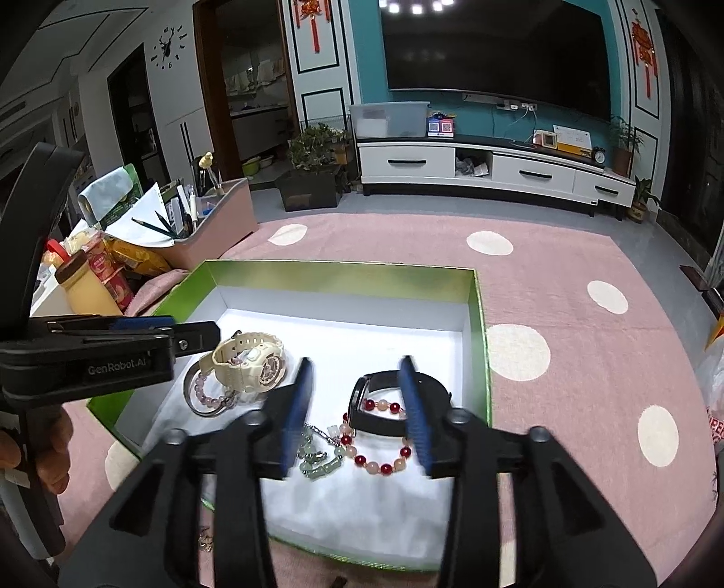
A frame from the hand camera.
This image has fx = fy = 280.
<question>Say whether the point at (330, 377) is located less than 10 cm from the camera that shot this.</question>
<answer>No</answer>
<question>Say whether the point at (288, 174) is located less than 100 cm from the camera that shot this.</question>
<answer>No</answer>
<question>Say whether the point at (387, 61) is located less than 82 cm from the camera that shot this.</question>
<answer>No</answer>
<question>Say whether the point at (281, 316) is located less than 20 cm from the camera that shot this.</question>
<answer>No</answer>
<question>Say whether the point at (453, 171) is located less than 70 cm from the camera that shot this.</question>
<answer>No</answer>
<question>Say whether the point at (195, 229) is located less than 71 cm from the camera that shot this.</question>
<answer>Yes</answer>
